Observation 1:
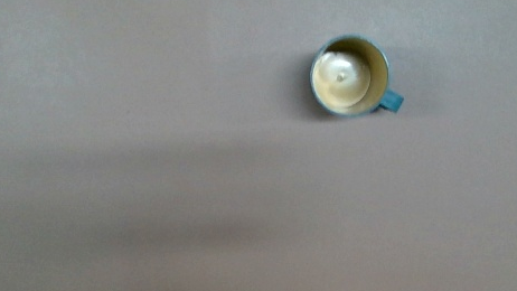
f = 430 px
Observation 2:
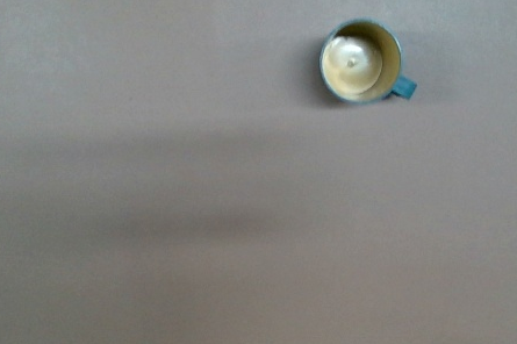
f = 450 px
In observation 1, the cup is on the right.
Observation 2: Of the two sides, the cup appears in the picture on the right.
